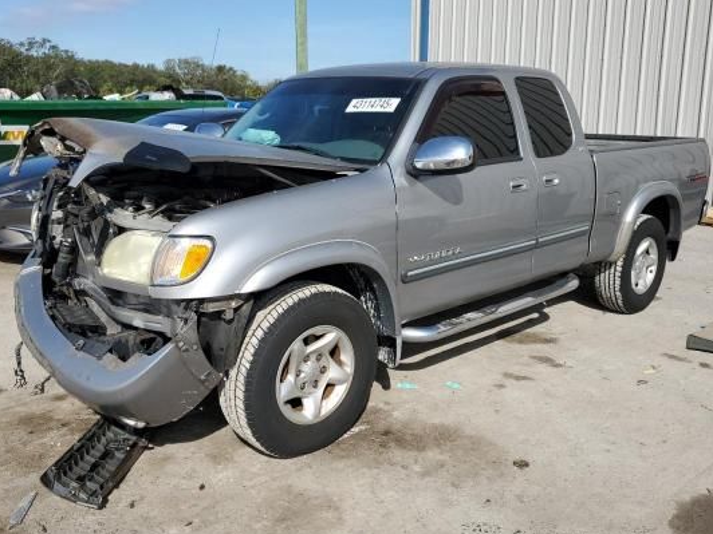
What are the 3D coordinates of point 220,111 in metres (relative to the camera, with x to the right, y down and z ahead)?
(-1.76, -2.01, 9.10)

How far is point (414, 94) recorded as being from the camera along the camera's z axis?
4.05 metres

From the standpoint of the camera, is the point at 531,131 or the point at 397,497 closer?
the point at 397,497

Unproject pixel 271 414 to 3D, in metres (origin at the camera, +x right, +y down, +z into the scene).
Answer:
(-0.39, 0.67, 3.25)

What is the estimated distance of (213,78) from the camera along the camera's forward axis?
37031 mm

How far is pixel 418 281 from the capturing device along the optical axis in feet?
12.8

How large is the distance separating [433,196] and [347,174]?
52 centimetres

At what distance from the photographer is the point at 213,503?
10.3 ft

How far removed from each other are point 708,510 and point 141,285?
8.84 feet

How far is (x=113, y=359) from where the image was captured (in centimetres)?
315

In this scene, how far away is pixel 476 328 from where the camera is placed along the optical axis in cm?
544

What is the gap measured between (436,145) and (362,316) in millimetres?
967

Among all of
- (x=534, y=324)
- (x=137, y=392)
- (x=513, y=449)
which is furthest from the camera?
(x=534, y=324)

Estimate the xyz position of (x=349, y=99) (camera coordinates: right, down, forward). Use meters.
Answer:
(-0.04, -1.02, 4.28)

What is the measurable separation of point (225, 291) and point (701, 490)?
2342 mm

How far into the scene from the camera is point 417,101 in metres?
4.01

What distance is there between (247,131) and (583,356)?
9.11 feet

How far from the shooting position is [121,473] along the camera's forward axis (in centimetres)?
330

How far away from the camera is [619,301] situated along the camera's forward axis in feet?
18.9

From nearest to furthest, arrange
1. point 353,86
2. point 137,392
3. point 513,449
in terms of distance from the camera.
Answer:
1. point 137,392
2. point 513,449
3. point 353,86

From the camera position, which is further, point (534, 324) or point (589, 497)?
point (534, 324)

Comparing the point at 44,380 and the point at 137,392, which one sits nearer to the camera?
the point at 137,392

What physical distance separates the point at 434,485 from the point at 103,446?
1.60m
